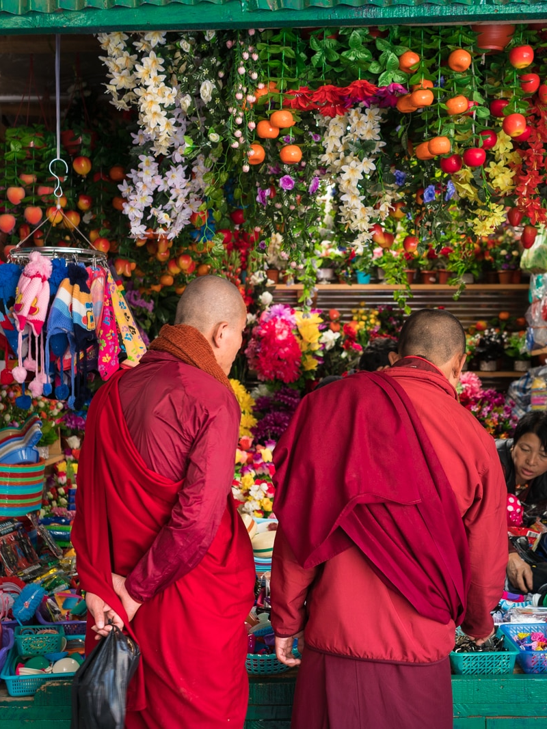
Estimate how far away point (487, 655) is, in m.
2.719
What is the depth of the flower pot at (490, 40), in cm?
268.4
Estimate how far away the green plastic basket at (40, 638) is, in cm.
285.5
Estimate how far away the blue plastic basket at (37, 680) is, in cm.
269.5
